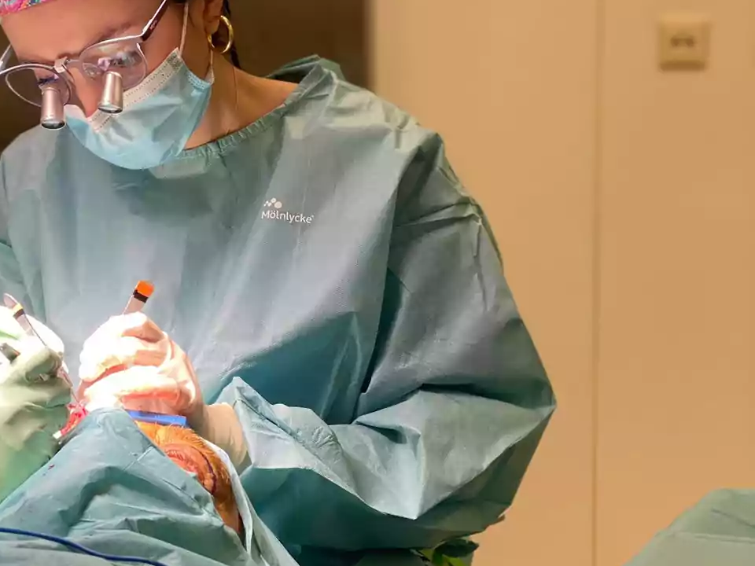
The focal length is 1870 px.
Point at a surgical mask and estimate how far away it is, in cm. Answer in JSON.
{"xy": [148, 115], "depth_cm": 173.7}
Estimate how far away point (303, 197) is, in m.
1.761
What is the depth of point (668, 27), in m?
2.296
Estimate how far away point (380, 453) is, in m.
1.656
